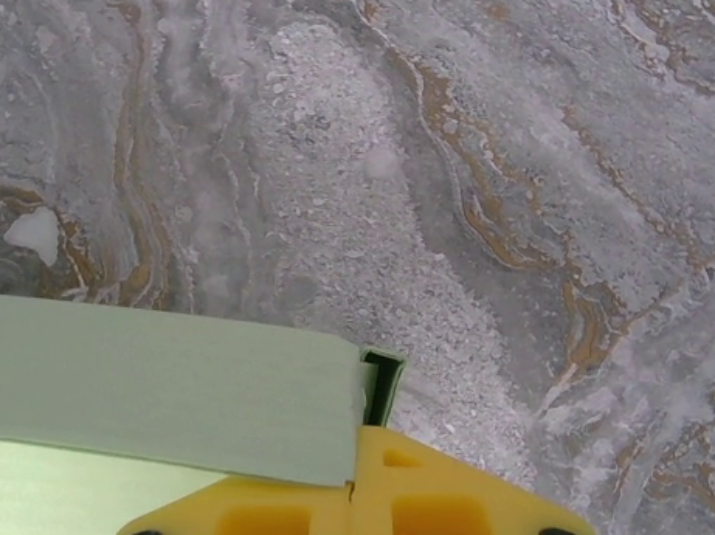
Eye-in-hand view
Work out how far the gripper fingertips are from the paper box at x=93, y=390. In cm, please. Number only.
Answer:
4.0
